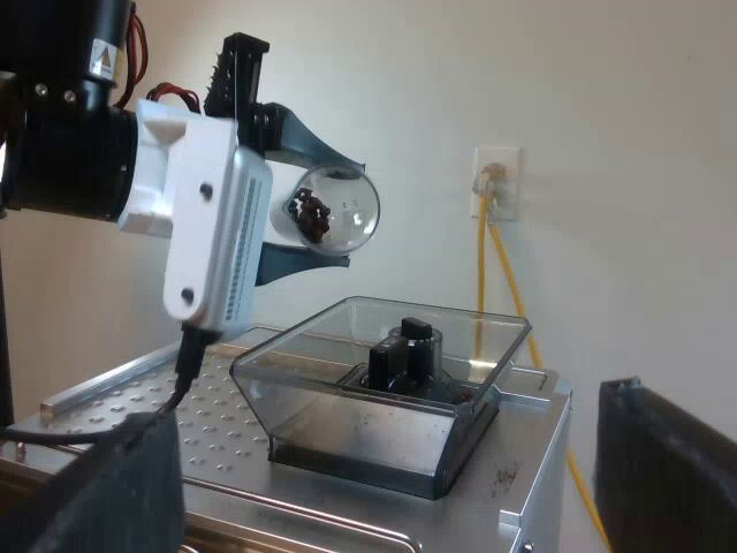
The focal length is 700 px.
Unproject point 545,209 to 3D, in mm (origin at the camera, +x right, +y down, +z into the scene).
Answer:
(279, -135, 1184)

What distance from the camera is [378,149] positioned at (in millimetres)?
1263

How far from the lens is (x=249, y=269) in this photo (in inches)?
12.37

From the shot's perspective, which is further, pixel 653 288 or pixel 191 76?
pixel 191 76

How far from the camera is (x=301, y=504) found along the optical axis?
1.101 feet

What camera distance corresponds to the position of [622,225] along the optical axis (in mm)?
1148

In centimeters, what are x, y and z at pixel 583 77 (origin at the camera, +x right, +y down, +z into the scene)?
(32.5, -33.7, 112.9)

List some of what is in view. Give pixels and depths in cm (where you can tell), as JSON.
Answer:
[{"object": "pale wall", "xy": [622, 104], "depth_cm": 111.8}, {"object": "silver espresso machine", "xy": [213, 432], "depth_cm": 42.0}, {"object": "smoky clear bean hopper", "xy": [379, 380]}]

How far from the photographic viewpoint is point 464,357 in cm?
45.9

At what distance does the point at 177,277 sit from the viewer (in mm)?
305

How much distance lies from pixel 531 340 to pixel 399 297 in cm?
25.1

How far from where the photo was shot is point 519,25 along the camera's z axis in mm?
1146

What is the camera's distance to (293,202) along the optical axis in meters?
0.399

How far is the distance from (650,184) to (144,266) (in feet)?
3.225

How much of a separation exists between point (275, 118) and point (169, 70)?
43.32 inches

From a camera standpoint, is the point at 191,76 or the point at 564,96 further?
the point at 191,76

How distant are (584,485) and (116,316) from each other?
0.997 m

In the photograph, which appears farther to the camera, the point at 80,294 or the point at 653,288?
the point at 80,294
